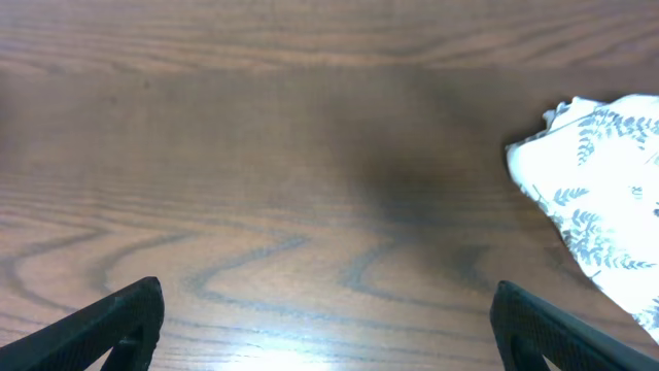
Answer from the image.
What is the distance between the camera and the fabric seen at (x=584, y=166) (centimeters)? Reply in plain English.

The fabric sits about 25.4 centimetres away.

Which way is the fabric from the gripper, left or right? Reply in plain English.

Easy: right.

